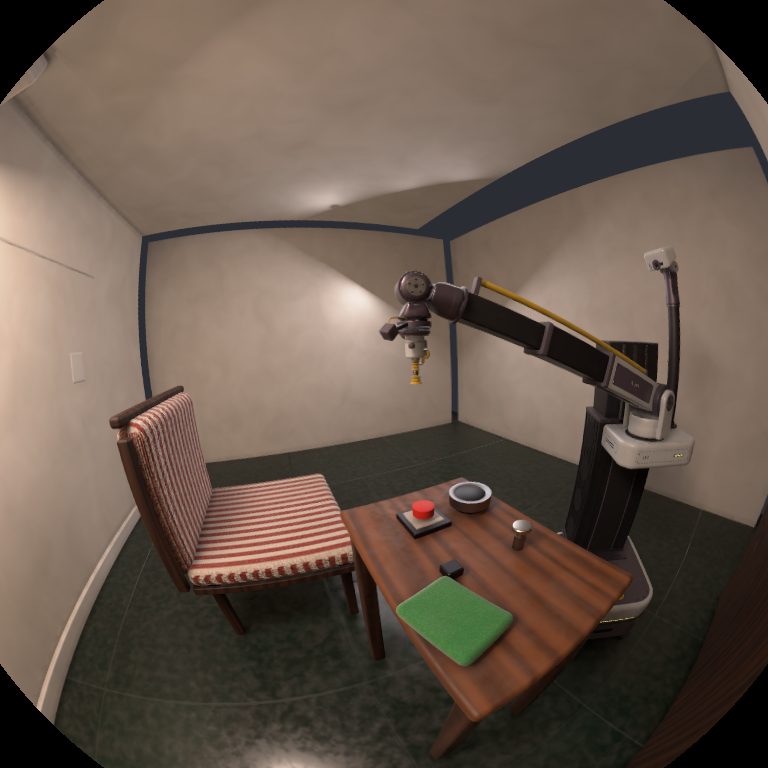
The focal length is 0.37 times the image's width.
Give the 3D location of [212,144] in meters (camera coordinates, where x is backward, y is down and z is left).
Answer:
(-1.113, -1.501, 1.075)

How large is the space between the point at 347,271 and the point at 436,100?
234.5 cm

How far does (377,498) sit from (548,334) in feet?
6.394

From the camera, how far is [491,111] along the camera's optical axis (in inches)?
40.95

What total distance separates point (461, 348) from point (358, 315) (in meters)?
1.525

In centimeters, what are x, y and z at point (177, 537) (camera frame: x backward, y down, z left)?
(-71.8, 53.8, 72.3)

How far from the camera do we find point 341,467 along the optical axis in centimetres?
277.8

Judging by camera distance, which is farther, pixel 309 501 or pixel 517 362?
pixel 517 362

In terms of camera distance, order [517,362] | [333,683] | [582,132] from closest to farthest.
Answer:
[333,683] < [582,132] < [517,362]

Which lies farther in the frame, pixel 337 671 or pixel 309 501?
pixel 309 501

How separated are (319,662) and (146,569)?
1265 millimetres

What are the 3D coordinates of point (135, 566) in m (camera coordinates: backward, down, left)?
(-1.066, 1.171, 1.594)

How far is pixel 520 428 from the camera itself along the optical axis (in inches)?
118.18

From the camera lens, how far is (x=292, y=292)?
3.013 m

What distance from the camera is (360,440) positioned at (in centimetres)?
355.3

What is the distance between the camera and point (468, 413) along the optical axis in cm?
389.8

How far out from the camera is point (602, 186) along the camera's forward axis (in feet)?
5.047

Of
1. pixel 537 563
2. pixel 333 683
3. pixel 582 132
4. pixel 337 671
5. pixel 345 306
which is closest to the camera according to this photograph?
pixel 537 563

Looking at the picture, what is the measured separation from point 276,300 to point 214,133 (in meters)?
2.026

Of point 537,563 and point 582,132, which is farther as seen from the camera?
point 582,132

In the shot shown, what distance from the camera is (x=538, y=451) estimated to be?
8.958 ft

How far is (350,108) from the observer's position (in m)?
1.068

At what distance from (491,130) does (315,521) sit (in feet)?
7.944
